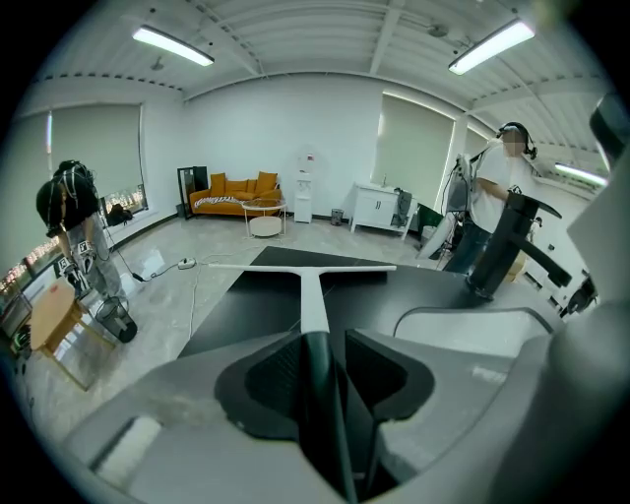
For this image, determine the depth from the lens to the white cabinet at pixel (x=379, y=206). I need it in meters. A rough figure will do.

2.0 metres.

